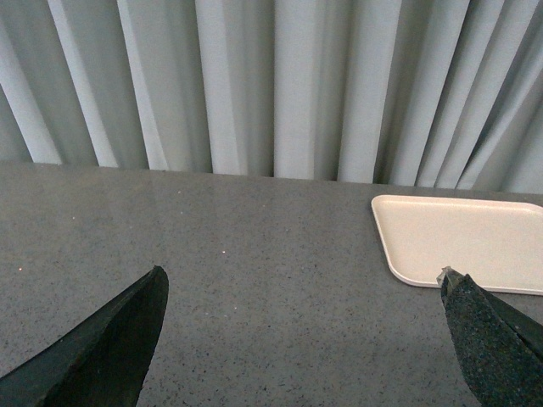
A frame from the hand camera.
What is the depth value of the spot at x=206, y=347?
It's roughly 34.9 centimetres from the lens.

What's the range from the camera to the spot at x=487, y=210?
That's 58.1 centimetres.

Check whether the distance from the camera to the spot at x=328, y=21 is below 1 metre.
Yep

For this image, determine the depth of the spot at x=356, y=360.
The depth is 33.7 centimetres.

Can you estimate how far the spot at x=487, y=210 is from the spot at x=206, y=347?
51.7 centimetres

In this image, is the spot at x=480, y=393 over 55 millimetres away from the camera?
Yep

